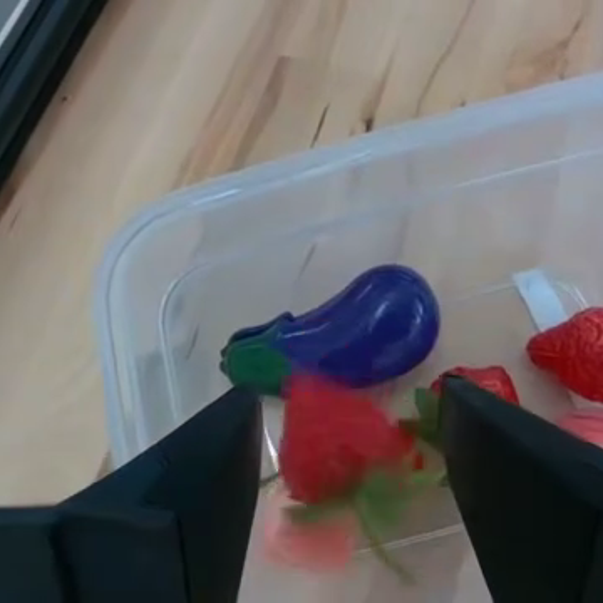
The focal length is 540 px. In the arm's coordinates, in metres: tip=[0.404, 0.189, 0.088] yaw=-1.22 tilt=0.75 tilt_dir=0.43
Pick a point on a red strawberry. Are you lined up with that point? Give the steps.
Red strawberry: at (340, 439)
Spot straight below the gripper: (346, 446)
Gap right in the picture ≈ -0.001 m
Gap up in the picture ≈ 0.003 m
Picture right, in the arm's axes = (cos(yaw), sin(yaw)) = (cos(-1.22), sin(-1.22)) = (0.344, -0.939)
Picture up, in the arm's axes = (-sin(yaw), cos(yaw)) = (0.939, 0.344)
Move = gap right * picture right + gap up * picture up = -0.001 * (0.344, -0.939) + 0.003 * (0.939, 0.344) = (0.002, 0.002) m
Goal = tip + move = (0.404, 0.189) + (0.002, 0.002) = (0.406, 0.191) m
Distance to move = sqrt(0.002^2 + 0.002^2) = 0.003 m
Lined up (within 0.02 m)? 0.003 < 0.02, so yes
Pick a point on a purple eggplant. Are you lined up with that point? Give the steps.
Purple eggplant: at (357, 329)
Spot straight below the gripper: (346, 446)
Gap right in the picture ≈ 0.005 m
Gap up in the picture ≈ 0.037 m
Picture right, in the arm's axes = (cos(yaw), sin(yaw)) = (cos(-1.22), sin(-1.22)) = (0.344, -0.939)
Picture up, in the arm's axes = (-sin(yaw), cos(yaw)) = (0.939, 0.344)
Move = gap right * picture right + gap up * picture up = 0.005 * (0.344, -0.939) + 0.037 * (0.939, 0.344) = (0.036, 0.008) m
Goal = tip + move = (0.404, 0.189) + (0.036, 0.008) = (0.440, 0.197) m
Distance to move = sqrt(0.036^2 + 0.008^2) = 0.037 m
Lined up (within 0.02 m)? 0.037 >= 0.02, so no
